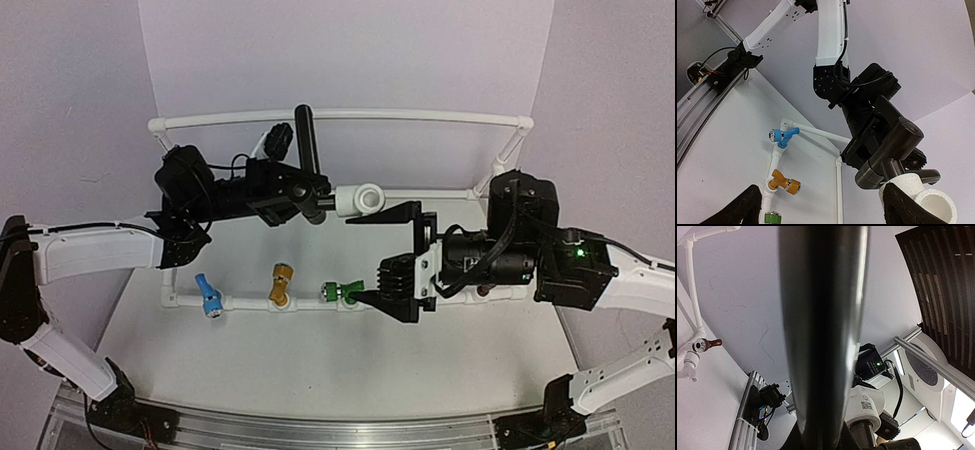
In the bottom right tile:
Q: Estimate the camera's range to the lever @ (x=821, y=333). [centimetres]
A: The camera is 3.6 cm from the lever @ (x=821, y=333).
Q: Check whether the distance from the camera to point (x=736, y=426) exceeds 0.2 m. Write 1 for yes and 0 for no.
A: 1
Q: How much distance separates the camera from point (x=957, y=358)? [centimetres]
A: It's about 192.7 cm away.
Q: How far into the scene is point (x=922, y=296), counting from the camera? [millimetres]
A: Looks like 2136 mm.
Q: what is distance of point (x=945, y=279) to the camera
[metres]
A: About 1.494 m.
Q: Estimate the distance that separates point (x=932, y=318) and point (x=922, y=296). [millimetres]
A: ~400 mm
